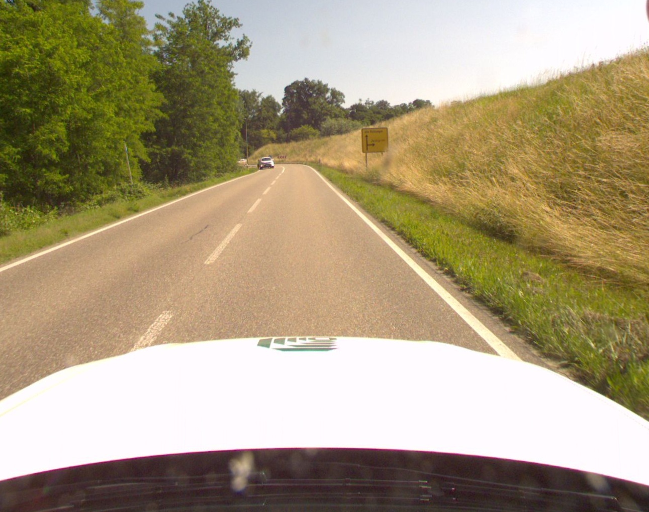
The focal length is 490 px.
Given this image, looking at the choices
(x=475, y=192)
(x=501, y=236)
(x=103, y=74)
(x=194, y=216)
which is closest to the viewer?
(x=501, y=236)

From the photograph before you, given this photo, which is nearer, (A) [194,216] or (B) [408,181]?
(A) [194,216]

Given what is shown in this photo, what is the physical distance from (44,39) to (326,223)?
36.1ft

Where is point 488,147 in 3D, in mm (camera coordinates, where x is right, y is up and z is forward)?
(4900, 3250, 14732)

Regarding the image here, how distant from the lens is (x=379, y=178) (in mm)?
23380

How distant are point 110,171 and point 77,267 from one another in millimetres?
17557

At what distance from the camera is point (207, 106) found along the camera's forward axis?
31134mm

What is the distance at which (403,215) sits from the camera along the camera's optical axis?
10.3m

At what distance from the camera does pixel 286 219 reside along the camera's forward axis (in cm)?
1126

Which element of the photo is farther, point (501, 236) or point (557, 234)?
point (501, 236)

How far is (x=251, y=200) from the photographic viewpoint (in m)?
15.9

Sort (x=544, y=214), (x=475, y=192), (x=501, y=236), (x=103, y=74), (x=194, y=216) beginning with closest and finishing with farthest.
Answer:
(x=544, y=214)
(x=501, y=236)
(x=475, y=192)
(x=194, y=216)
(x=103, y=74)

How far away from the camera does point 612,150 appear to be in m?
9.07

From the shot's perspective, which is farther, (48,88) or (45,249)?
(48,88)

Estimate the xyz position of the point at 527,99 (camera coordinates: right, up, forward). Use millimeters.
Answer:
(7344, 5620, 17561)

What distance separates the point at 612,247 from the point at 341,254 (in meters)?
3.46

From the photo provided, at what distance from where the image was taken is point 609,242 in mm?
6689

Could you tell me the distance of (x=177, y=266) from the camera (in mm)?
6680

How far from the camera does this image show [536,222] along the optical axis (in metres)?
8.33

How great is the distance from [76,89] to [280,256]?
42.9ft

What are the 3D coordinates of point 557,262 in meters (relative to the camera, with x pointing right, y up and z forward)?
(3.00, -0.03, 6.73)

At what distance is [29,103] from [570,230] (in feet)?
58.2

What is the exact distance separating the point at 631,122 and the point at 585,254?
4.32 m
